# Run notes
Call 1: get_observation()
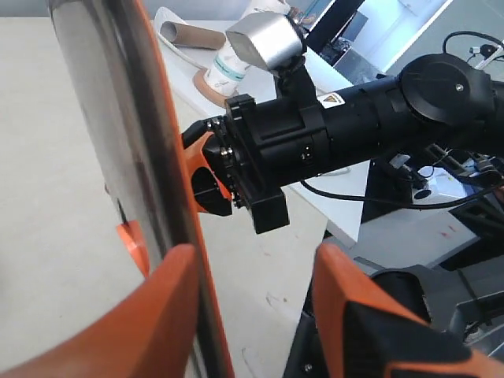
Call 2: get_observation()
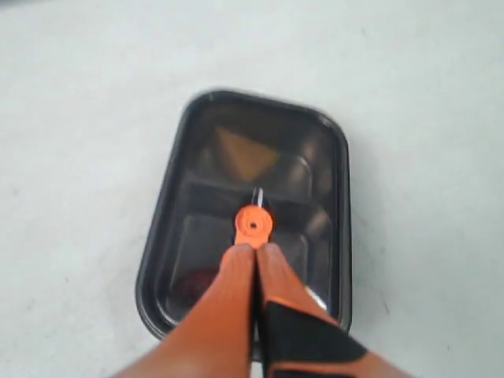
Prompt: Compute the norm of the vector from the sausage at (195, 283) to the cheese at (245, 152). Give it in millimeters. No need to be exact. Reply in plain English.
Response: I'd say 127 mm.

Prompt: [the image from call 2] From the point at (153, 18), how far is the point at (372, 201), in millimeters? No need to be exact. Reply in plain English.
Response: approx 346 mm

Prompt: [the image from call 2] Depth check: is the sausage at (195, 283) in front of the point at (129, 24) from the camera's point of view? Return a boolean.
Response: True

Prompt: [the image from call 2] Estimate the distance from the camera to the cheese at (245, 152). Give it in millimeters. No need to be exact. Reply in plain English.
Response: It's 369 mm away.

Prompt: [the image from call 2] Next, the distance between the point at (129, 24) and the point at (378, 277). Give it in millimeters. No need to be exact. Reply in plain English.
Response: Roughly 405 mm in a straight line.

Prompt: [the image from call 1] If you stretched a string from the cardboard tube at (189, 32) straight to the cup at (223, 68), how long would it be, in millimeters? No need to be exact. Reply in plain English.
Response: Approximately 220 mm.

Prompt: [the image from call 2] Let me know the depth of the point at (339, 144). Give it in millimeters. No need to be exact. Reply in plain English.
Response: Looks like 376 mm.

